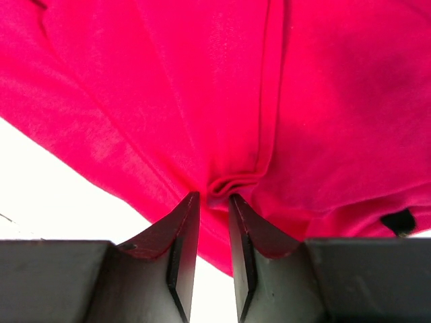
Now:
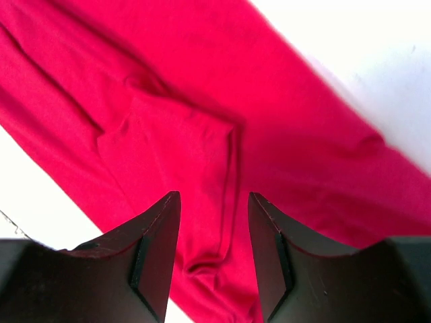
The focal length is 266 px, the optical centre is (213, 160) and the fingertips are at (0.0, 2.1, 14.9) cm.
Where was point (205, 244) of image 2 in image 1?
[237, 159]
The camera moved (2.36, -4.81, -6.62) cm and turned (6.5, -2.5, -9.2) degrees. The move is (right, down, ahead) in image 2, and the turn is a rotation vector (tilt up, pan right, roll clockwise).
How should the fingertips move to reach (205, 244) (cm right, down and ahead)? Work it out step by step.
Same point in image 1: (237, 159)
Lens distortion: small
Without the rotation = (237, 159) rotated by (-6.5, 2.5, 9.2) degrees = (246, 194)
Parallax in y = 194 - 244 = -50 px
Pixels from centre = 194 - 160 = 34 px
Depth = (focal length · move down - pixels from centre · move ahead) / parallax = (266 · (-4.81) - 34 · (-6.62)) / (-50) = (-1279.46 - (-225.08)) / (-50) = -1054.38 / (-50) = 21.1 cm
Right of the camera = (x - centre x) · depth / focal length = (205 - 213) · 21.1 / 266 = -0.6 cm
Down from the camera = (y - centre y) · depth / focal length = (244 - 160) · 21.1 / 266 = 6.7 cm
From the fingertips = (right, down, depth) - fingertips = (-0.6, 6.7, 21.1) - (0.0, 2.1, 14.9) = (-0.6, 4.6, 6.2) cm
Between the fingers? no
